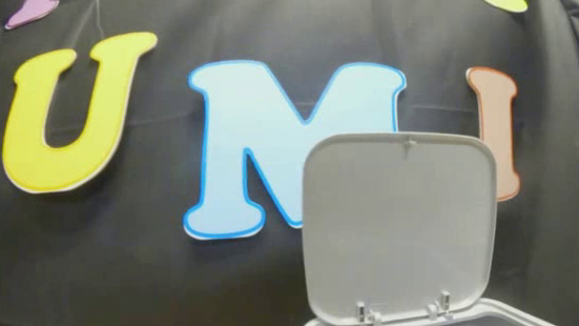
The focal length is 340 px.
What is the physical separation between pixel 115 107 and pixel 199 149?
20.1 cm

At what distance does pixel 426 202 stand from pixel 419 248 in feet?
0.181

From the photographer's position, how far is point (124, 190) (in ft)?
1.786

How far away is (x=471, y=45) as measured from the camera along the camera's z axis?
729 mm

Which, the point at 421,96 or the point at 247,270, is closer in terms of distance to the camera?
the point at 247,270

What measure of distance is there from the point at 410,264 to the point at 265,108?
401 millimetres

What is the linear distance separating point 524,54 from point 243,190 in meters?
0.874

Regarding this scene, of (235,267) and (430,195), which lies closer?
(430,195)

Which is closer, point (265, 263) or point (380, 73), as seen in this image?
point (265, 263)

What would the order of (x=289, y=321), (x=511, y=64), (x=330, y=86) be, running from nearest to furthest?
(x=289, y=321), (x=330, y=86), (x=511, y=64)

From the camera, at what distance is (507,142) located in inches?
26.85

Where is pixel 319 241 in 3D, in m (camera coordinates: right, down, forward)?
(0.028, 0.084, 0.311)

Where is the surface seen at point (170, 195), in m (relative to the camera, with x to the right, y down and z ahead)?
(-0.206, 0.054, 0.552)

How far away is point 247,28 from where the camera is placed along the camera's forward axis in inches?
25.79

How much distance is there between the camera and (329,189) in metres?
0.317

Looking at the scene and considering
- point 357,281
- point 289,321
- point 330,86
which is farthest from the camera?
point 330,86

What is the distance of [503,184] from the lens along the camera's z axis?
66.3 cm

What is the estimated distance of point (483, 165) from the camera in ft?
1.067

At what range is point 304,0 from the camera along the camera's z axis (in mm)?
688

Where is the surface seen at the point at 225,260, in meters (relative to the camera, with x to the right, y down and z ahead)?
(-0.114, 0.179, 0.539)

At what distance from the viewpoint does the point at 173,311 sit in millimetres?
512

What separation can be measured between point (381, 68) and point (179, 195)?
0.469 metres

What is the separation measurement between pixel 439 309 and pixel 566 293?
2.292 ft
